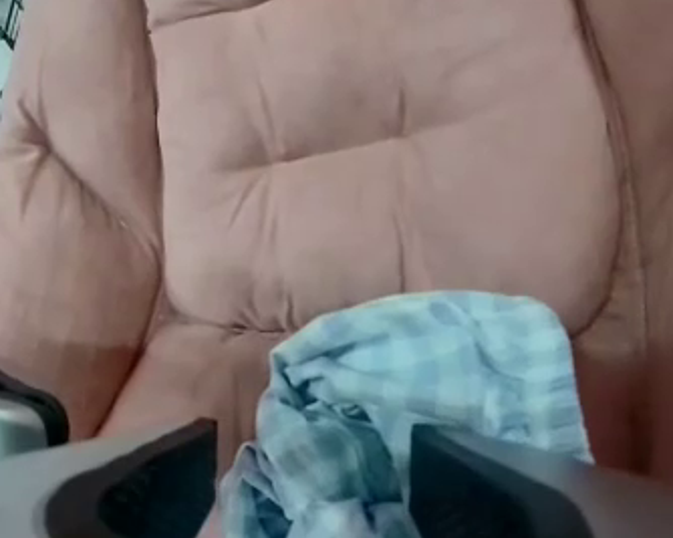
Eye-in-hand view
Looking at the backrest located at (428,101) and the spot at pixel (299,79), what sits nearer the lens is the backrest located at (428,101).
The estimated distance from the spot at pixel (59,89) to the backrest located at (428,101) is 32.0cm.
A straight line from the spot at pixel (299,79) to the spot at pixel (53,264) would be 24.8cm long.
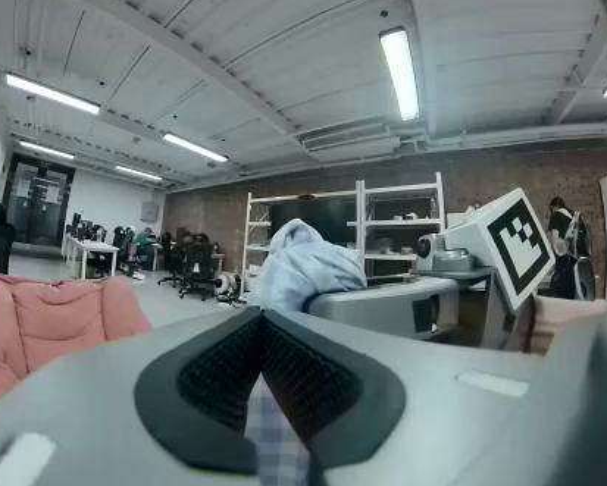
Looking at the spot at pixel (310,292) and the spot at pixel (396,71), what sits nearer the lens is the spot at pixel (310,292).
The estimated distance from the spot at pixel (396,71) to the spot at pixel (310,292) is 211.7cm.
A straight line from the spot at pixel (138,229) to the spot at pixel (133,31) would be 424.1cm long.
